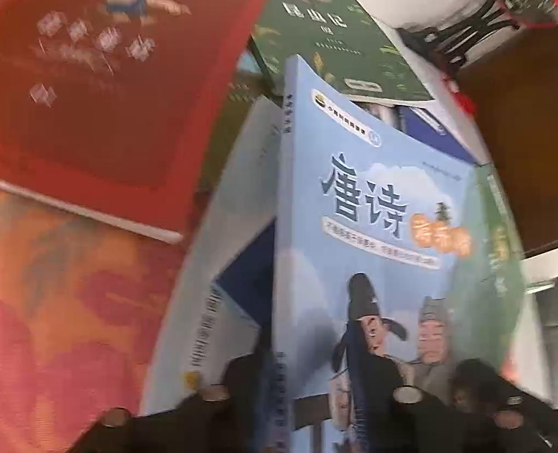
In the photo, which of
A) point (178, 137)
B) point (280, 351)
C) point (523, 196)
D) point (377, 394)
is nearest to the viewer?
point (377, 394)

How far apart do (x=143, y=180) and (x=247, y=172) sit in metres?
0.05

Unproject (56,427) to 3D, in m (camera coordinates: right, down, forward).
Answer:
(-0.084, 0.070, 0.084)

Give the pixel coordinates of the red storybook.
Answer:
[81,84]

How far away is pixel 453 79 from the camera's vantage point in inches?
19.13

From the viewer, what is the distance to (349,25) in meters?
0.27

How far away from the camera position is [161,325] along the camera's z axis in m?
0.12

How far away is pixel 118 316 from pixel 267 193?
89 millimetres

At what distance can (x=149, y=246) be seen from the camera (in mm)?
130

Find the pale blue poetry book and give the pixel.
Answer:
[369,231]

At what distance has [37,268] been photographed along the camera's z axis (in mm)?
102

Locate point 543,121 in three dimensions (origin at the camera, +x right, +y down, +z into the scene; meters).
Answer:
(0.423, -0.181, 0.397)

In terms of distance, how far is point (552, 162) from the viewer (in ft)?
1.27

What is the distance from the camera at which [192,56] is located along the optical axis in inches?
6.24

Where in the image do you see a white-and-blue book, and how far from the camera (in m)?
(228, 263), 0.142 m

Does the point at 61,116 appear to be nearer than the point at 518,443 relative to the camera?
No

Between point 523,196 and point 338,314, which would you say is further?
point 523,196

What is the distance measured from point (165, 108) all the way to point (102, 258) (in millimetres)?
71

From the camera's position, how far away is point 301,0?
0.846 ft

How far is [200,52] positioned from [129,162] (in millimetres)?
81
